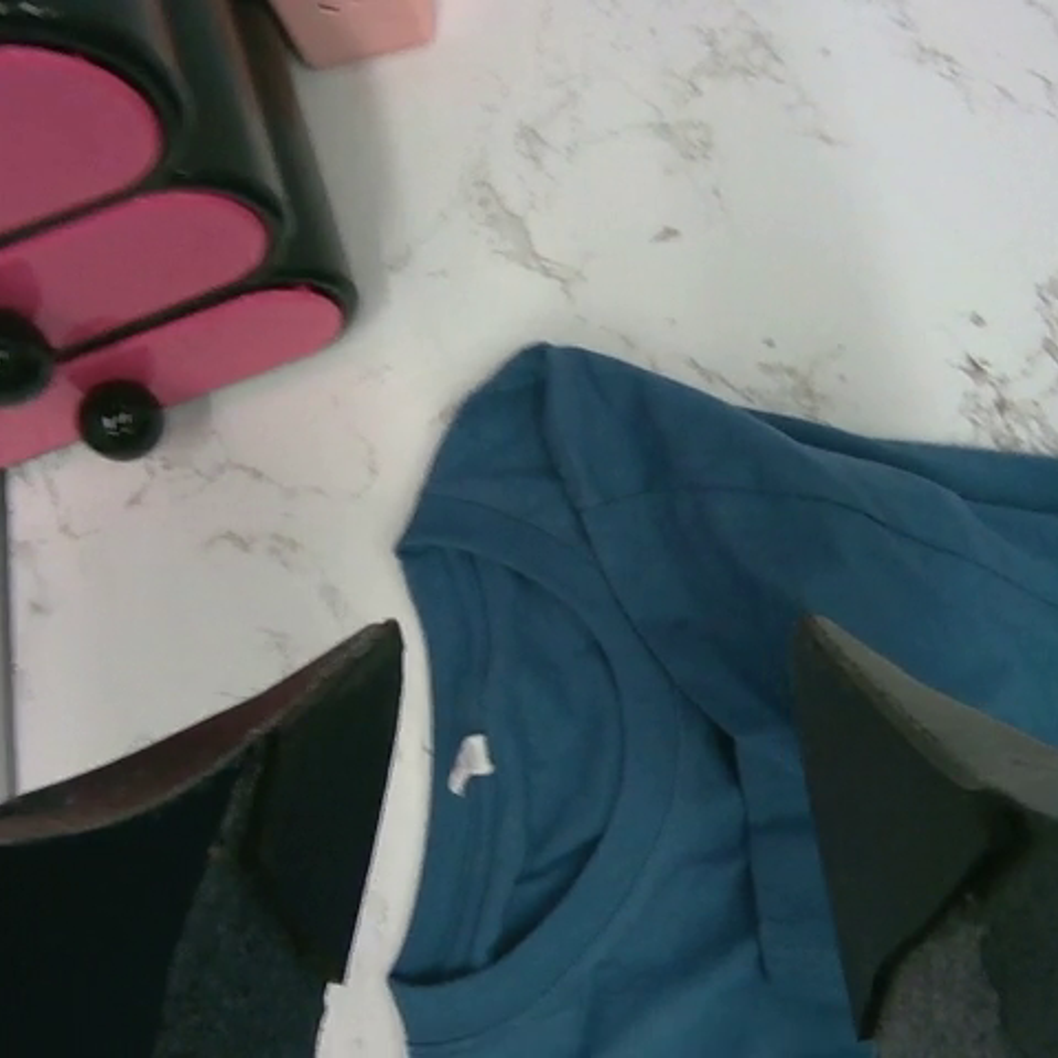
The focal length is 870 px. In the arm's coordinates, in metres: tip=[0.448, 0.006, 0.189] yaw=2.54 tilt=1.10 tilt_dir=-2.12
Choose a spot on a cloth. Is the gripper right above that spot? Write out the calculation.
Cloth: pixel (622, 538)
Going straight down, the gripper lands at: (653, 684)
Offset right in the image ~ -0.010 m
Offset up in the image ~ 0.053 m
Image right, in the arm's axes = (cos(yaw), sin(yaw)) = (cos(2.54), sin(2.54)) = (-0.824, 0.566)
Image up, in the arm's axes = (-sin(yaw), cos(yaw)) = (-0.566, -0.824)
Move = offset right * image right + offset up * image up = -0.010 * (-0.824, 0.566) + 0.053 * (-0.566, -0.824) = (-0.022, -0.049) m
New position = tip + move = (0.448, 0.006) + (-0.022, -0.049) = (0.426, -0.043) m
Distance to move = sqrt((-0.022)**2 + (-0.049)**2) = 0.054 m
Lined up (within 0.02 m)? 0.054 >= 0.02, so no
